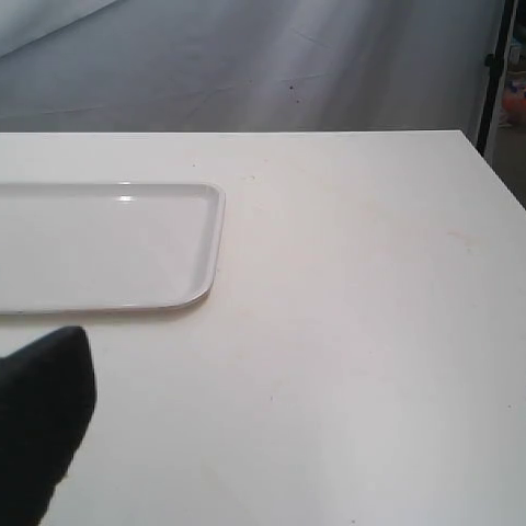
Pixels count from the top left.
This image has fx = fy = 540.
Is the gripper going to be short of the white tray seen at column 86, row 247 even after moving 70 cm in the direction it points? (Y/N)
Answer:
N
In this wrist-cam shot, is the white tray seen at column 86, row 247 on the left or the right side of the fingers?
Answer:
Left
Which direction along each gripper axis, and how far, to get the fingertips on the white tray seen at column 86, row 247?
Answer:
Left by 19.2 cm, down by 9.7 cm, forward by 34.8 cm
